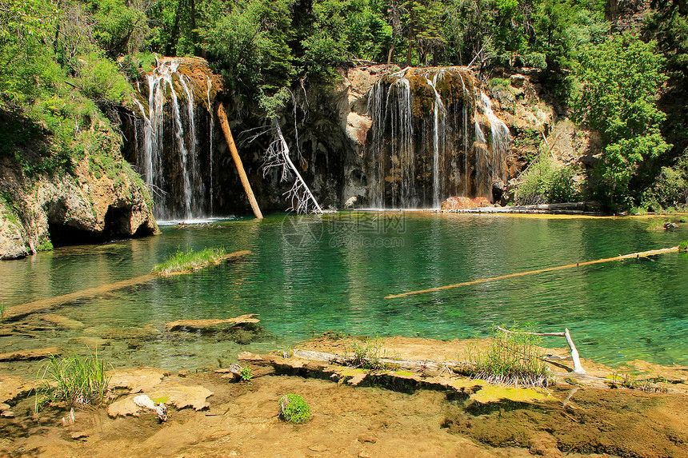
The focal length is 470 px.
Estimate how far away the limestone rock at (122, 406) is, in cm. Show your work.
Opposite edges: (107, 410), (140, 408)
True span: about 36.2 cm
Span in pixels = sqrt((140 - 107)^2 + (410 - 408)^2) = 33 px
Depth = focal length * true span / span in pixels = 470 * 36.2 / 33 = 515.6 cm
